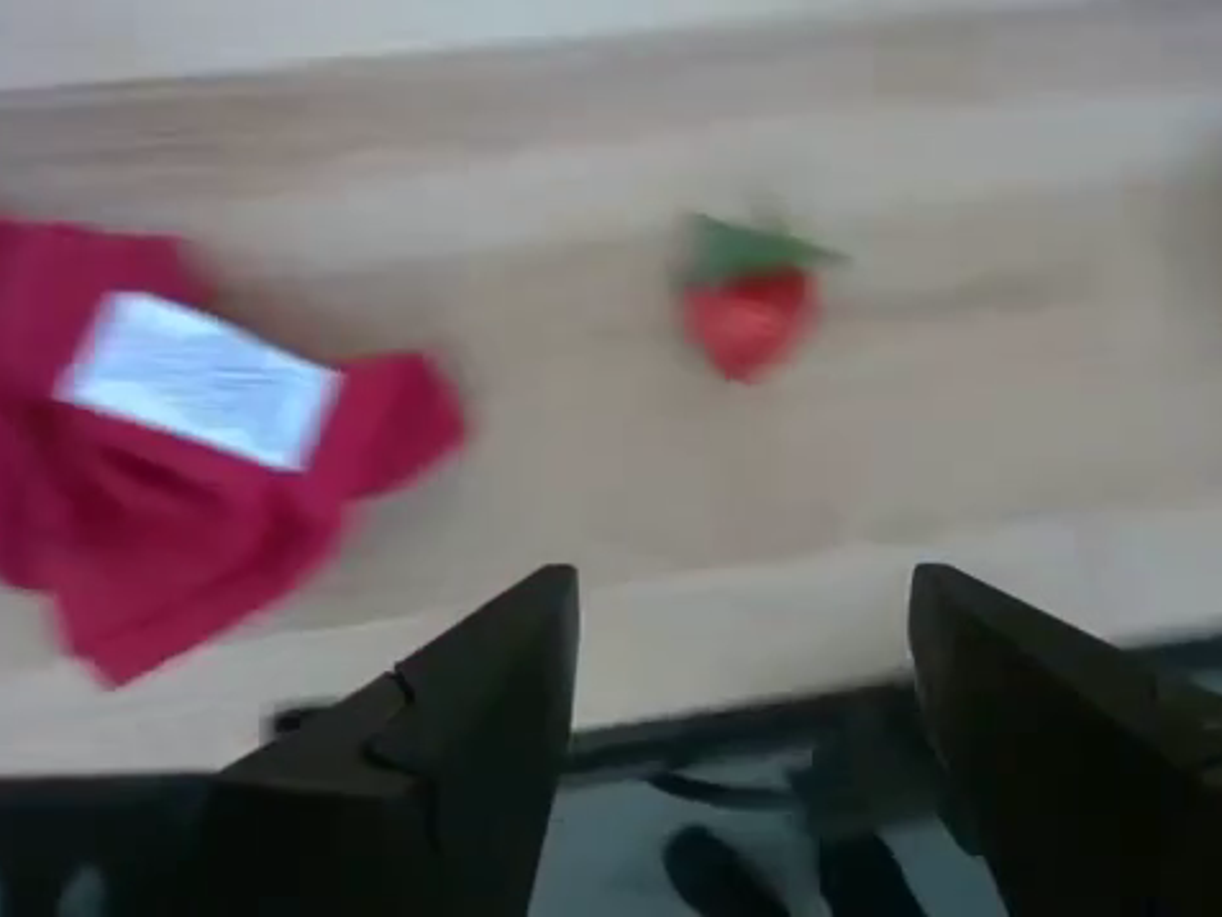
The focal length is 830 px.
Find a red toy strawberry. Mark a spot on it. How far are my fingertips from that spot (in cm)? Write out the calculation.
Where the fingertips would meet: at (752, 608), depth ≈ 11.0 cm
Red toy strawberry: at (751, 277), depth ≈ 18.8 cm
Ahead = object depth − fingertip depth = 18.8 − 11.0 = 7.8 cm
Right of the fingertips ≈ 0.7 cm
Down from the fingertips ≈ -6.1 cm
Total distance = √(ahead² + right² + down²) = √(7.8² + 0.7² + (-6.1)²) = 9.9 cm
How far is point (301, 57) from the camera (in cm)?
18.9
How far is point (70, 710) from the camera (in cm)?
22.2
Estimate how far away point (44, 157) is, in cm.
18.7
